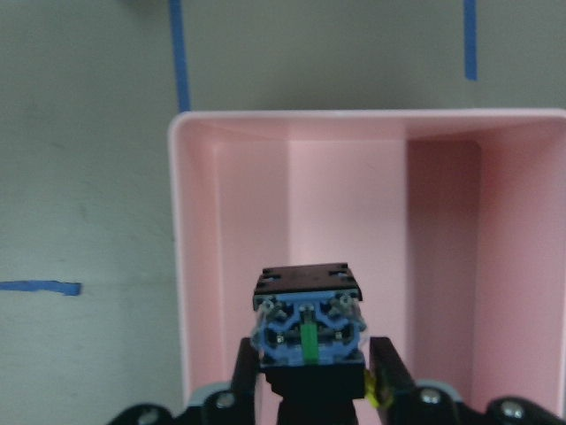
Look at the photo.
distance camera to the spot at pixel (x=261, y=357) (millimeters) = 135
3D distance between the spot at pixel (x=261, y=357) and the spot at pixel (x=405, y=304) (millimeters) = 239
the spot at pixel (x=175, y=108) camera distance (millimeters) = 330
